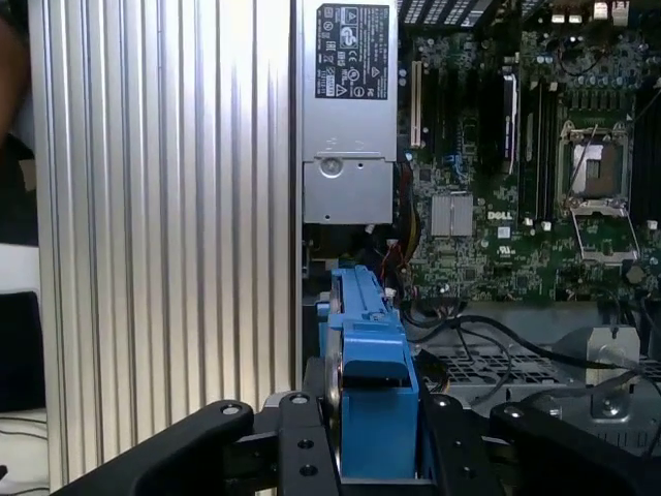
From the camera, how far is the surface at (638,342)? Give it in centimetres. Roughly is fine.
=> 36
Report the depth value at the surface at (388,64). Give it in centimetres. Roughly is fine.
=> 28
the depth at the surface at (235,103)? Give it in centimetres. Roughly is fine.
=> 44
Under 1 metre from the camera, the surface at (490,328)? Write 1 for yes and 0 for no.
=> 1
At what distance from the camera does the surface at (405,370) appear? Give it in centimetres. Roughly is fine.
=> 11
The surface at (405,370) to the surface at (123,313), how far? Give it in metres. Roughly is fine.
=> 0.42
